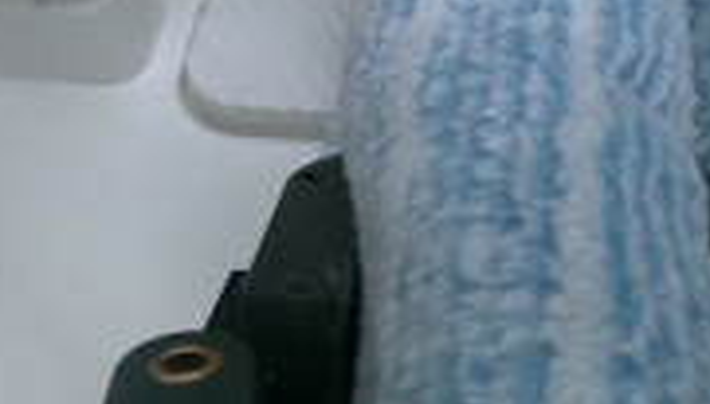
Report the depth difference of the surface at (29, 343) with respect to the blue cloth located at (617, 92). Reply in plain English.
Answer:
Subtracting the depth of the blue cloth located at (617, 92) from that of the surface at (29, 343) gives 2.3 in.
Need depth of the surface at (708, 319) from the camera. Reply in plain English.
Answer:
The surface at (708, 319) appears at a camera distance of 2.5 in.
Which lies at a shorter distance from the camera: the surface at (339, 394) or the surface at (151, 292)? Reply in plain English.
Answer:
Comparing the surface at (339, 394) and the surface at (151, 292), the smaller distance from the camera belongs to the surface at (339, 394).
Check whether the distance from the camera to the surface at (327, 260) exceeds 4 in. Answer yes or no.
Answer:
No
The surface at (103, 13) and the surface at (402, 178): which is further from the camera? Reply in plain English.
Answer:
In terms of distance to the camera, between the surface at (103, 13) and the surface at (402, 178) the larger belongs to the surface at (103, 13).
